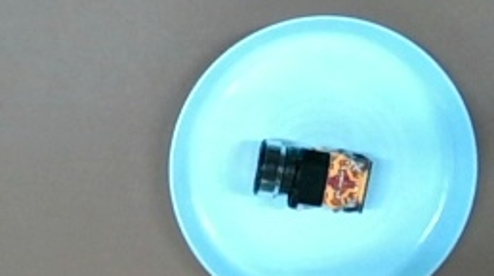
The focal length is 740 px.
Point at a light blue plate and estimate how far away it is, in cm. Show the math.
Pixel: (313, 80)
Edge pixels: (170, 168), (475, 168)
Apparent size = 475 - 170 = 305 px
Physical size ~ 18.6 cm
Distance = focal length * physical size / apparent size = 740 * 18.6 / 305 = 45.1 cm
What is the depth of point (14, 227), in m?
0.485
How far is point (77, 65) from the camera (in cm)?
46.2
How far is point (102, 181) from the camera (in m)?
0.477
